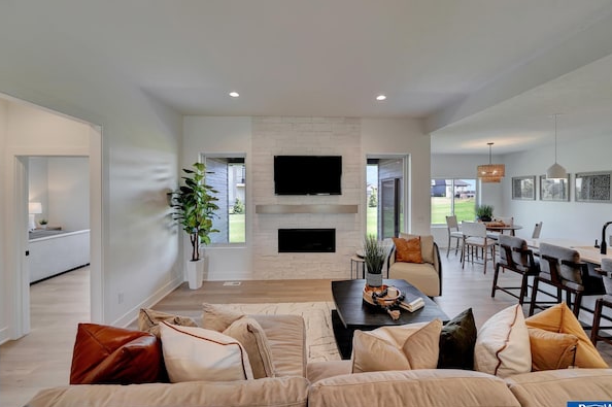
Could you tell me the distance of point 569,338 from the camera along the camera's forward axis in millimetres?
1212

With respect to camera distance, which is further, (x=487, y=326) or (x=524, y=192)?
(x=524, y=192)

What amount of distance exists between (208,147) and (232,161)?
0.48 meters

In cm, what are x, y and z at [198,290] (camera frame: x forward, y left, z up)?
(454, 172, -138)

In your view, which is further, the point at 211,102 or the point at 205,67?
the point at 211,102

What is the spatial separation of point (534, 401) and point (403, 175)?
4.70 m

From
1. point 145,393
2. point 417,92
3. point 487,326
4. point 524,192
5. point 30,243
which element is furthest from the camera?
point 524,192

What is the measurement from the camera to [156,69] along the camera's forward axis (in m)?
3.15

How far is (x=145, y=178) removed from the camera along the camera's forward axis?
3.86m

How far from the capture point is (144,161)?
12.5ft

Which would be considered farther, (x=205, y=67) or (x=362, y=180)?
(x=362, y=180)

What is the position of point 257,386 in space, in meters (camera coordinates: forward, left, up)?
(1.04, 0.18, -0.67)

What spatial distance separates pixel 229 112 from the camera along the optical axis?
479 centimetres

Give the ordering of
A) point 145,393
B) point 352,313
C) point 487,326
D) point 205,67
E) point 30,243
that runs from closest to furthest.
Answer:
point 145,393
point 487,326
point 352,313
point 205,67
point 30,243

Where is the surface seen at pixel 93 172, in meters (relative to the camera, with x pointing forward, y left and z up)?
(3.04, 2.26, 0.33)

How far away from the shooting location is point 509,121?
420 centimetres

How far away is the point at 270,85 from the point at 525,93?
288 cm

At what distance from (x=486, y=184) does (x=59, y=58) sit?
31.3 feet

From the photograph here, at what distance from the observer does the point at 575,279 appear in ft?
9.38

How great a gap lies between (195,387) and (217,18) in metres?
2.45

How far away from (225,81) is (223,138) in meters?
1.69

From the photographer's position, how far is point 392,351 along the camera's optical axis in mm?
1215

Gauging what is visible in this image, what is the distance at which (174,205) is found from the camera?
15.0 feet
